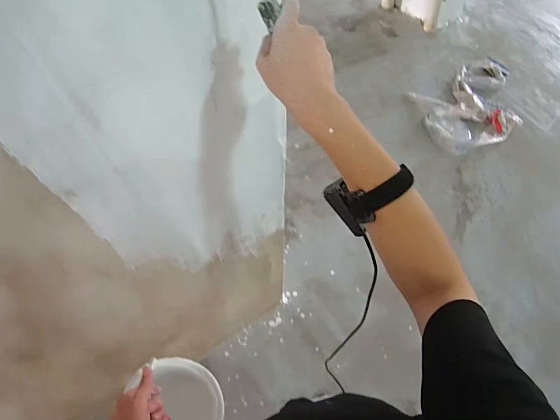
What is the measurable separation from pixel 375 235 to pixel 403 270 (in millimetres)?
49

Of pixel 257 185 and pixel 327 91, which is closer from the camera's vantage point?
pixel 327 91

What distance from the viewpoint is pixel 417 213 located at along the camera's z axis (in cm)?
37.7

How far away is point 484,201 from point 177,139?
1.880 meters

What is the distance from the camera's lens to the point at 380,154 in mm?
395

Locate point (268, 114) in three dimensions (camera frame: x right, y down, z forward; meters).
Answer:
(-0.019, -0.177, 0.696)

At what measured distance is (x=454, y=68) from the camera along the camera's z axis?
8.022 feet

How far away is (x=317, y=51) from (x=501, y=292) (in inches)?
65.14

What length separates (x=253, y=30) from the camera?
1.740 ft

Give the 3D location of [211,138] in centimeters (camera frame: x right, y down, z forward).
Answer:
(-11.5, -12.2, 63.5)

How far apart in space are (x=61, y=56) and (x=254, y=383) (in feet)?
4.734

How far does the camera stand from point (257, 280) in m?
1.268

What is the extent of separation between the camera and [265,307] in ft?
4.969

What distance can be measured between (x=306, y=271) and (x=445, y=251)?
1.403 m

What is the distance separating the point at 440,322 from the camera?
34.3cm

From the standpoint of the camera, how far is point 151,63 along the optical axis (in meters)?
0.448

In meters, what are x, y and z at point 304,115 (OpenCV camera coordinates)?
(0.027, -0.099, 0.393)

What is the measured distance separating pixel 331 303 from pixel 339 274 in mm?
146

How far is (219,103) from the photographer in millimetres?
587
